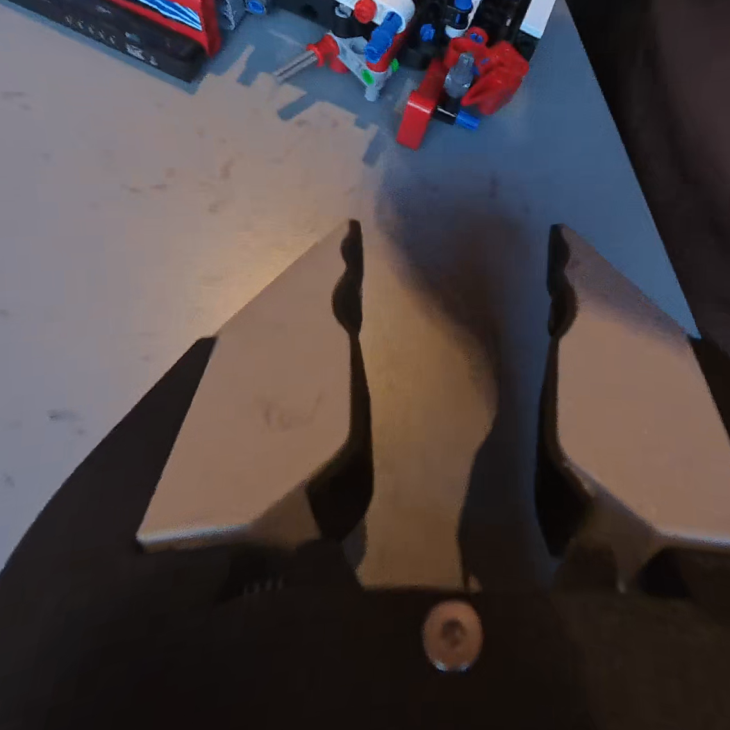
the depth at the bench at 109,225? 6.2 inches
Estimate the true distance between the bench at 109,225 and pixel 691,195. 7.6 inches
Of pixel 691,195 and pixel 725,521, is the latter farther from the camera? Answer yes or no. no
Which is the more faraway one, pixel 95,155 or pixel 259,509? pixel 95,155
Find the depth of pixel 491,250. 6.5 inches
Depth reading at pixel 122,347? 6.0 inches
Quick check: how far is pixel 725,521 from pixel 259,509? 2.3 inches
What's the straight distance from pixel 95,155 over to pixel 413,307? 4.1 inches
